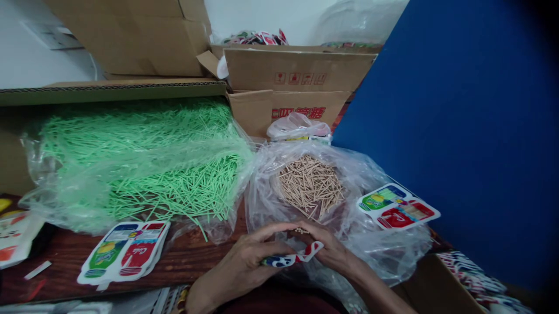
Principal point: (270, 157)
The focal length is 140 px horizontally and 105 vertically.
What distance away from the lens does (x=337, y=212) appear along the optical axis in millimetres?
402

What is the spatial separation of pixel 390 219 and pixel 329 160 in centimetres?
27.3

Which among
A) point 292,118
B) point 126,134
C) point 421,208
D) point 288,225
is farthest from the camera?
point 292,118

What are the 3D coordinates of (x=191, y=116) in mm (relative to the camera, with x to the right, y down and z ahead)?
(-261, -182, 454)

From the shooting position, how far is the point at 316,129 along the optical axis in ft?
1.75

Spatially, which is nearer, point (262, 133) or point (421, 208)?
point (421, 208)

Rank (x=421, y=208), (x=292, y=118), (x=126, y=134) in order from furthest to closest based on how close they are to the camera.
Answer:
1. (x=292, y=118)
2. (x=126, y=134)
3. (x=421, y=208)

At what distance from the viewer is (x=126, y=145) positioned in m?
0.39

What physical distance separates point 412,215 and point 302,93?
0.60m

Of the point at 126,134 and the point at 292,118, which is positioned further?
the point at 292,118

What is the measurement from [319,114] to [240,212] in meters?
0.62

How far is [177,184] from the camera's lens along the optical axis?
432mm

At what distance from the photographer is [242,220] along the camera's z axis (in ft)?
1.25

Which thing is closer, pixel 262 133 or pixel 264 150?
pixel 264 150

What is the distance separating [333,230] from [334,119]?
25.26 inches

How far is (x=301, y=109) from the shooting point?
0.59m

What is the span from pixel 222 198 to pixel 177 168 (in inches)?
7.51

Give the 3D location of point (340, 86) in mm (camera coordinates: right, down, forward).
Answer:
(269, -366, 529)

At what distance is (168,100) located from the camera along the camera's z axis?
445mm

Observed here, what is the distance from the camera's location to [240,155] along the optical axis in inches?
18.41

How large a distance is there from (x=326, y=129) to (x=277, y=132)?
0.704 ft

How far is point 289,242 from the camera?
1.005 ft

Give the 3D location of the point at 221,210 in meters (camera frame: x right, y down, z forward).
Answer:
(-0.141, 0.203, 0.395)
